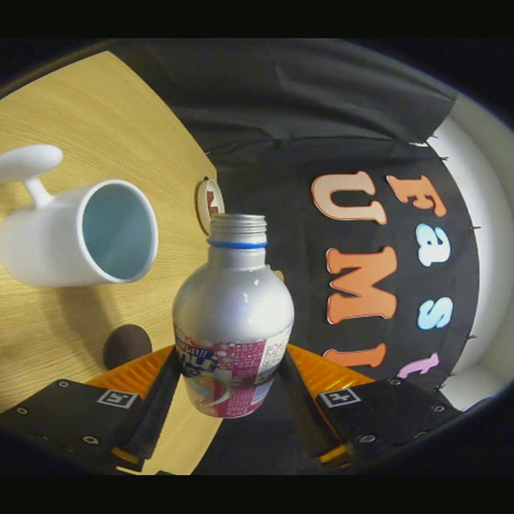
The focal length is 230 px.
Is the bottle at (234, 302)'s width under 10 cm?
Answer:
yes
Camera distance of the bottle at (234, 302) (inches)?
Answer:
3.6 in
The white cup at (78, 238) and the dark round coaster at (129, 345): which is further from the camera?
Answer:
the dark round coaster
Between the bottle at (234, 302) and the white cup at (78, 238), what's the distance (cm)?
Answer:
7.8 cm
